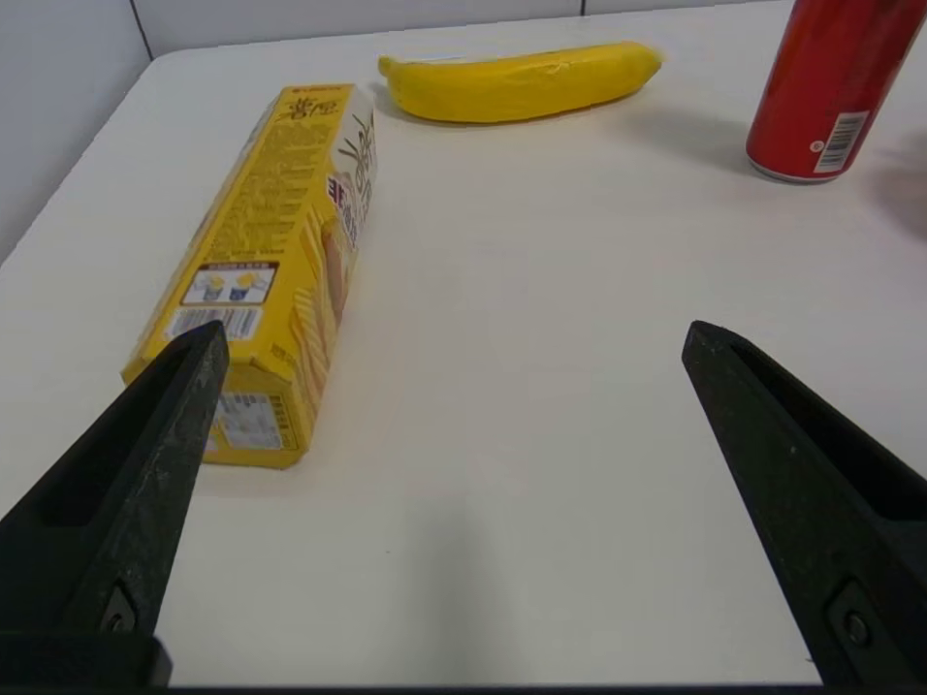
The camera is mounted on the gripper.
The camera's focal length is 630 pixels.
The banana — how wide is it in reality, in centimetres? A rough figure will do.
~4 centimeters
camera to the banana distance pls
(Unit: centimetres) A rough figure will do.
~40 centimeters
